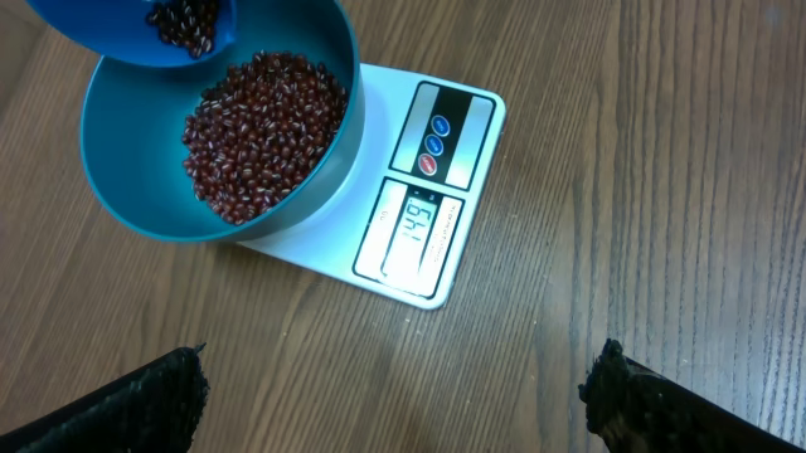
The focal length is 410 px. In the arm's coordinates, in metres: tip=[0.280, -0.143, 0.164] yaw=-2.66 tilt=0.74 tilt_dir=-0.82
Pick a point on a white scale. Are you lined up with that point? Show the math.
White scale: at (428, 215)
Going straight down, the gripper lands at: (466, 346)
Offset right in the picture ≈ -0.020 m
Offset up in the picture ≈ 0.082 m
Picture right, in the arm's axes = (cos(yaw), sin(yaw)) = (cos(-2.66), sin(-2.66)) = (-0.886, -0.463)
Picture up, in the arm's axes = (-sin(yaw), cos(yaw)) = (0.463, -0.886)
Move = offset right × picture right + offset up × picture up = -0.020 × (-0.886, -0.463) + 0.082 × (0.463, -0.886) = (0.056, -0.063) m
Goal = tip + move = (0.280, -0.143) + (0.056, -0.063) = (0.336, -0.206) m
Length of the move = √(0.056² + (-0.063)²) = 0.084 m
Lined up (within 0.02 m)? 0.084 ≥ 0.02, so no
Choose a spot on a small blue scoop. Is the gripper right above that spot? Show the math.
Small blue scoop: at (126, 30)
Going straight down, the gripper lands at: (466, 346)
Offset right in the picture ≈ -0.183 m
Offset up in the picture ≈ 0.178 m
Picture right, in the arm's axes = (cos(yaw), sin(yaw)) = (cos(-2.66), sin(-2.66)) = (-0.886, -0.463)
Picture up, in the arm's axes = (-sin(yaw), cos(yaw)) = (0.463, -0.886)
Move = offset right × picture right + offset up × picture up = -0.183 × (-0.886, -0.463) + 0.178 × (0.463, -0.886) = (0.245, -0.073) m
Goal = tip + move = (0.280, -0.143) + (0.245, -0.073) = (0.525, -0.216) m
Length of the move = √(0.245² + (-0.073)²) = 0.256 m
Lined up (within 0.02 m)? 0.256 ≥ 0.02, so no
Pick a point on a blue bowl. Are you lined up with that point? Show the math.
Blue bowl: at (139, 189)
Going straight down, the gripper lands at: (466, 346)
Offset right in the picture ≈ -0.184 m
Offset up in the picture ≈ 0.089 m
Picture right, in the arm's axes = (cos(yaw), sin(yaw)) = (cos(-2.66), sin(-2.66)) = (-0.886, -0.463)
Picture up, in the arm's axes = (-sin(yaw), cos(yaw)) = (0.463, -0.886)
Move = offset right × picture right + offset up × picture up = -0.184 × (-0.886, -0.463) + 0.089 × (0.463, -0.886) = (0.204, 0.006) m
Goal = tip + move = (0.280, -0.143) + (0.204, 0.006) = (0.484, -0.137) m
Length of the move = √(0.204² + 0.006²) = 0.204 m
Lined up (within 0.02 m)? 0.204 ≥ 0.02, so no
